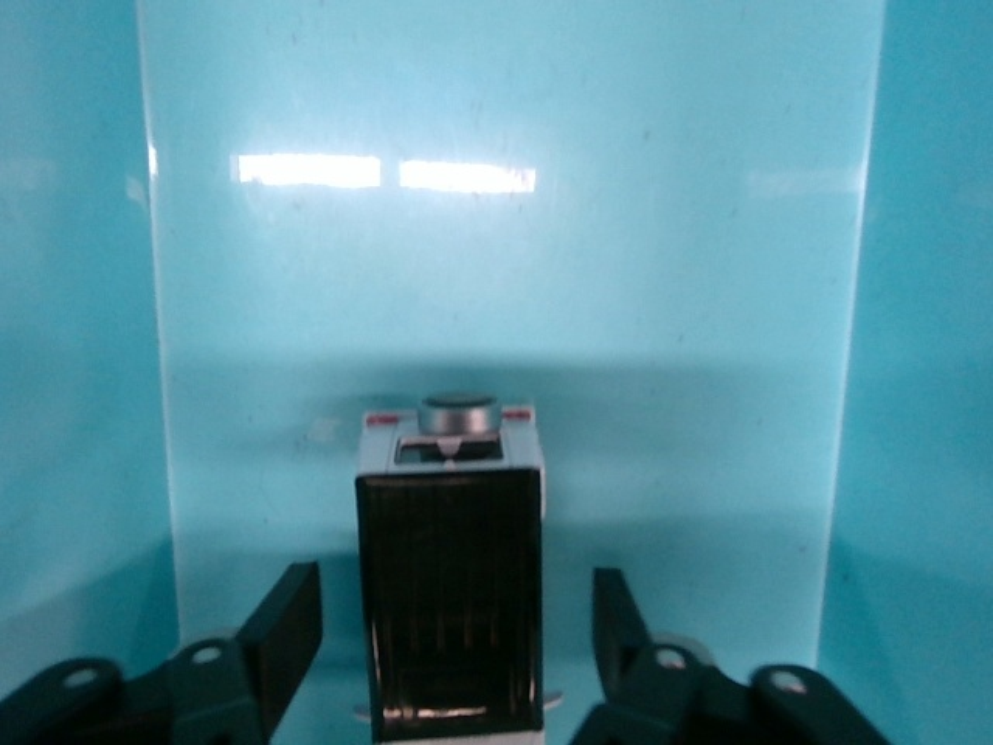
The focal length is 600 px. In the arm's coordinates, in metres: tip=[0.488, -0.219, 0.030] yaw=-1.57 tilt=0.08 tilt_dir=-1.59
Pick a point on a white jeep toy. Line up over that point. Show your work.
White jeep toy: pixel (453, 598)
Going straight down, the gripper lands at: (460, 593)
Gap right in the image ≈ -0.002 m
Gap up in the image ≈ 0.009 m
Image right, in the arm's axes = (cos(yaw), sin(yaw)) = (cos(-1.57), sin(-1.57)) = (0.001, -1.000)
Image up, in the arm's axes = (-sin(yaw), cos(yaw)) = (1.000, 0.001)
Move = gap right × image right + gap up × image up = -0.002 × (0.001, -1.000) + 0.009 × (1.000, 0.001) = (0.009, 0.002) m
New position = tip + move = (0.488, -0.219) + (0.009, 0.002) = (0.497, -0.217) m
Distance to move = √(0.009² + 0.002²) = 0.009 m
Lined up before moving (within 0.02 m)? 0.009 < 0.02, so yes
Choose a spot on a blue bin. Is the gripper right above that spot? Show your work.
Blue bin: pixel (497, 264)
Going straight down, the gripper lands at: (460, 593)
Gap right in the image ≈ 0.014 m
Gap up in the image ≈ 0.091 m
Image right, in the arm's axes = (cos(yaw), sin(yaw)) = (cos(-1.57), sin(-1.57)) = (0.001, -1.000)
Image up, in the arm's axes = (-sin(yaw), cos(yaw)) = (1.000, 0.001)
Move = gap right × image right + gap up × image up = 0.014 × (0.001, -1.000) + 0.091 × (1.000, 0.001) = (0.091, -0.014) m
New position = tip + move = (0.488, -0.219) + (0.091, -0.014) = (0.579, -0.233) m
Distance to move = √(0.091² + (-0.014)²) = 0.092 m
Lined up (within 0.02 m)? 0.092 ≥ 0.02, so no
